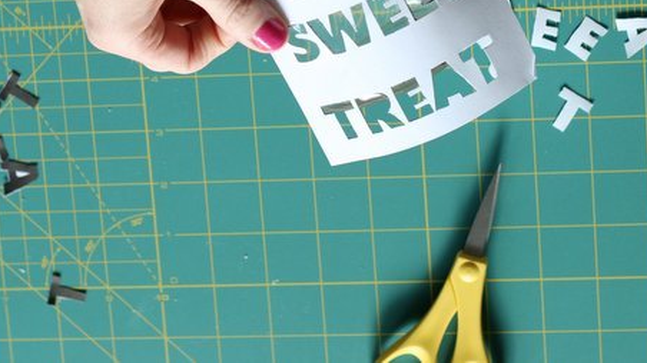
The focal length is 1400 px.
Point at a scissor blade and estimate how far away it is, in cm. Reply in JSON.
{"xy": [484, 219], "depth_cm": 64.0}
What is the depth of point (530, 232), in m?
0.648
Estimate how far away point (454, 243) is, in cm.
65.1
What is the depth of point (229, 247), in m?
0.666
